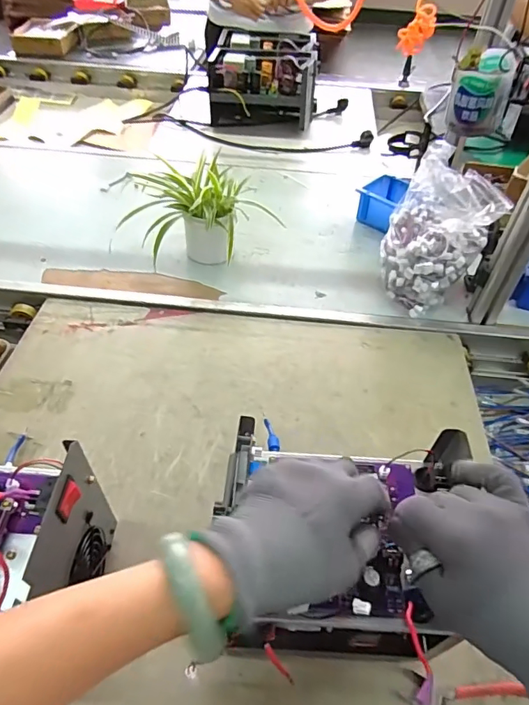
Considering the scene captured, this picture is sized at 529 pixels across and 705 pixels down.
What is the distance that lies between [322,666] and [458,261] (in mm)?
579

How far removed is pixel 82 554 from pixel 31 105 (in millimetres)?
1485

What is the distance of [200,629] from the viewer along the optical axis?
0.245 metres

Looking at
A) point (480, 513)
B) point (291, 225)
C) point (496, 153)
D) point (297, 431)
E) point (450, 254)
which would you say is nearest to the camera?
point (480, 513)

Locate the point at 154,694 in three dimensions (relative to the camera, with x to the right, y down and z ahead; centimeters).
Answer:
(-10.2, 31.9, 43.7)

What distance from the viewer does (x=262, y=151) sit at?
4.018 feet

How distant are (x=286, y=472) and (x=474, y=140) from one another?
1.278 meters

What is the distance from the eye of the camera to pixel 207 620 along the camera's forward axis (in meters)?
0.247

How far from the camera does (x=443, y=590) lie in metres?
0.305

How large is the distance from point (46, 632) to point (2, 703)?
3.5 cm

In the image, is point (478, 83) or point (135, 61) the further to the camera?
point (135, 61)

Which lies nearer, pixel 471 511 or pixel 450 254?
pixel 471 511

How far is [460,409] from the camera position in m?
0.667

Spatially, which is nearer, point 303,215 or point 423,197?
point 423,197

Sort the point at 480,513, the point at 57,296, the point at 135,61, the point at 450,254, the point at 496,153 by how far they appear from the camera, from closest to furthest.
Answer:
the point at 480,513, the point at 450,254, the point at 57,296, the point at 496,153, the point at 135,61

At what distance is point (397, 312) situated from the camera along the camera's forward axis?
792mm

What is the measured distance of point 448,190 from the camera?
0.746m

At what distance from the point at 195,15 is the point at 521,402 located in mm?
1989

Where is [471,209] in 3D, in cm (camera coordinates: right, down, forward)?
(32.1, -22.1, 72.5)

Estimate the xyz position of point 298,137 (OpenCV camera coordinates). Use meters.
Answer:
(0.092, -0.583, 1.269)

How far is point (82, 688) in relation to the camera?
0.802 ft

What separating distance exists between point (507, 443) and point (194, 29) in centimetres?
190.8

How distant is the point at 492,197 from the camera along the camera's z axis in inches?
27.40
